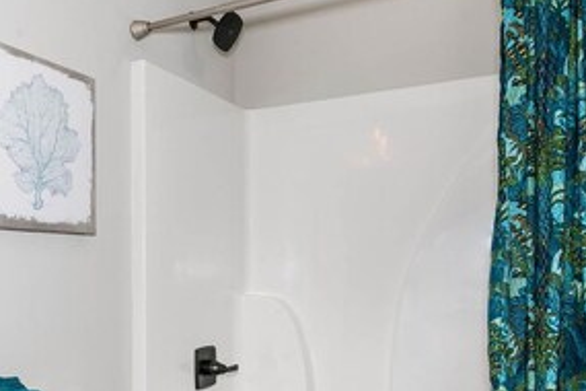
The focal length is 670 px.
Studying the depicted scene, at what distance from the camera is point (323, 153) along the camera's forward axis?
9.33ft

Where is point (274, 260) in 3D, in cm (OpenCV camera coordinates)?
(-9, 28, 287)

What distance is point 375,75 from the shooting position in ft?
9.31

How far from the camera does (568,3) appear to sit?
2021 mm

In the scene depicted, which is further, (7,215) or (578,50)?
(578,50)

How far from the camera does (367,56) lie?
9.39ft

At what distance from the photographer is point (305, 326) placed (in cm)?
279

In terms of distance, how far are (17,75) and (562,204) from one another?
1456 millimetres

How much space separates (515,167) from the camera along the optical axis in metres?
1.96

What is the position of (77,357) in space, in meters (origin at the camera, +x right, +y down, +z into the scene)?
(-0.64, 0.48, 1.89)

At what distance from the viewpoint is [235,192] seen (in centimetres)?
284

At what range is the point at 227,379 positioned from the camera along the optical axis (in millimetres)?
2656

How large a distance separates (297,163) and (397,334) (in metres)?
0.81

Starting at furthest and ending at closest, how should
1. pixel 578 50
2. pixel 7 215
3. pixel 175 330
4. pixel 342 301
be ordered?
pixel 342 301, pixel 175 330, pixel 578 50, pixel 7 215

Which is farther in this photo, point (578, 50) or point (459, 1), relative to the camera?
point (459, 1)

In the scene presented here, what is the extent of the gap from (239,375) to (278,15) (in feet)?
5.08

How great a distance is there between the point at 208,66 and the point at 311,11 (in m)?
0.49

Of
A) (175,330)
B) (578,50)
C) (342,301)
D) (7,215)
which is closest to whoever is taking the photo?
(7,215)

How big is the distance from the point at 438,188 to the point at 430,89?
37 centimetres

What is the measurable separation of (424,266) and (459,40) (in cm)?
85

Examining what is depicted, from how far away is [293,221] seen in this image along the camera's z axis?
286cm

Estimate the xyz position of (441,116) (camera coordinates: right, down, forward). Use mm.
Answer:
(523, -279, 2681)

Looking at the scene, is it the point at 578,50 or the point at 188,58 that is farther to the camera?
the point at 188,58
